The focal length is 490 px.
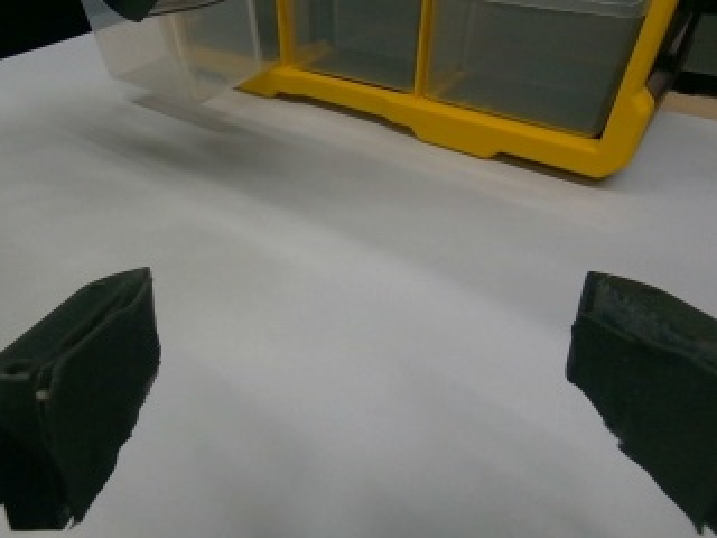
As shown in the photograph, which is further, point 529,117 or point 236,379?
point 529,117

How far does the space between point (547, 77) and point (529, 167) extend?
2.14 inches

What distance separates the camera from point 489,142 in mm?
319

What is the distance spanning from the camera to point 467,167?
32.2 cm

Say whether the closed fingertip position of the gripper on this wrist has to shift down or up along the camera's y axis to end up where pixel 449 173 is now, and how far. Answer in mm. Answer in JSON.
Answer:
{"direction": "up", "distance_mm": 67}

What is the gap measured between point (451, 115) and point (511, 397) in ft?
0.66

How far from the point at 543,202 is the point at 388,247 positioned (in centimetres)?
9.9

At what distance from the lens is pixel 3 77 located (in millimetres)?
466

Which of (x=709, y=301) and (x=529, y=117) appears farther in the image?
(x=529, y=117)

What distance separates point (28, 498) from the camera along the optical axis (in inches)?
2.42

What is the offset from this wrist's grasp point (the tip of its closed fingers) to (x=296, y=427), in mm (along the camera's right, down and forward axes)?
(-21, 52, 66)

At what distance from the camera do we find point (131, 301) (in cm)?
7.7

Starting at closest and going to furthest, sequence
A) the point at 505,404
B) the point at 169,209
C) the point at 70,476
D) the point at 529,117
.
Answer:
the point at 70,476, the point at 505,404, the point at 169,209, the point at 529,117

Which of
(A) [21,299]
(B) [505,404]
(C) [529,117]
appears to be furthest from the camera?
(C) [529,117]

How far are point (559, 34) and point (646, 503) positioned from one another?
23.5 cm

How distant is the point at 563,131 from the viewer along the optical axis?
303mm

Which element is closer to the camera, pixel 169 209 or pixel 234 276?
pixel 234 276

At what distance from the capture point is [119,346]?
74mm

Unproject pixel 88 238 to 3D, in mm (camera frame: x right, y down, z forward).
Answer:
(-154, -17, 263)

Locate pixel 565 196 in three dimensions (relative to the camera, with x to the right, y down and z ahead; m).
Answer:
(0.120, -0.043, 0.297)

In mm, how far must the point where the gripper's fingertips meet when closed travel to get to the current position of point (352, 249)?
145

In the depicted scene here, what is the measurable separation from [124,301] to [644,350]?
83 mm

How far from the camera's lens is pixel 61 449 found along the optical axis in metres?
0.06

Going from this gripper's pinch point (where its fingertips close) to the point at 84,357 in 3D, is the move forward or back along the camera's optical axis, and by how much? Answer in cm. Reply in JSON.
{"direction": "back", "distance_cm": 4.8}

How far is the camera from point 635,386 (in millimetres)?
82

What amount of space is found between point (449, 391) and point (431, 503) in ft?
0.15

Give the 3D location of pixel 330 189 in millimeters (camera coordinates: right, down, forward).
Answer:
(-18, -49, 302)
